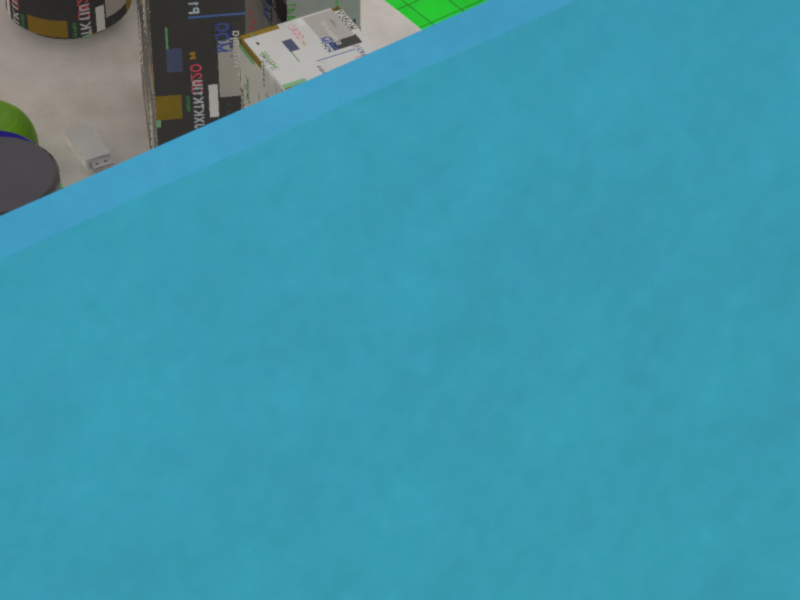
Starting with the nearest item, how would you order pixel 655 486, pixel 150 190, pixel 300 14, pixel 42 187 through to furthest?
pixel 150 190 → pixel 655 486 → pixel 42 187 → pixel 300 14

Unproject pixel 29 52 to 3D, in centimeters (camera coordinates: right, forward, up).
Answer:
(-25.8, 213.9, 17.2)

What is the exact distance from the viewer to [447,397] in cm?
126.7

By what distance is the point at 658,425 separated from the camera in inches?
54.20

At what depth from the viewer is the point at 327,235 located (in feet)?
3.817

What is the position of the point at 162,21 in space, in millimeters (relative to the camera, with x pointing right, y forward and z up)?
(-141, 1828, 166)

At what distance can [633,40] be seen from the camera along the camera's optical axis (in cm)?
121.4

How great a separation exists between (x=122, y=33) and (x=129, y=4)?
25 millimetres

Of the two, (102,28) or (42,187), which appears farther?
(102,28)

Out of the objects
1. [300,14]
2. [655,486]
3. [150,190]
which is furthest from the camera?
[300,14]

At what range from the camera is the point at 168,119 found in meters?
1.876

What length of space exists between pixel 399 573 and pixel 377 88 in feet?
0.867

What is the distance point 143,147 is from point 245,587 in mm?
843

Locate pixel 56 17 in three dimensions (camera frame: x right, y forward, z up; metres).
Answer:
(-0.239, 2.131, 0.196)

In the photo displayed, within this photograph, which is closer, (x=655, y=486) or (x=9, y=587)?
(x=9, y=587)

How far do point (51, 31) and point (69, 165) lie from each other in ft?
0.456

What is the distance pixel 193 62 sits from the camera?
185.0cm

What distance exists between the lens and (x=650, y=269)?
4.288ft

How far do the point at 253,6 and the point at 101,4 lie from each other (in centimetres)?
11.6

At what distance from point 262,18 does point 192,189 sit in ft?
3.244

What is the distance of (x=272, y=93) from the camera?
1761 mm

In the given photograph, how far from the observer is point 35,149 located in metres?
1.539
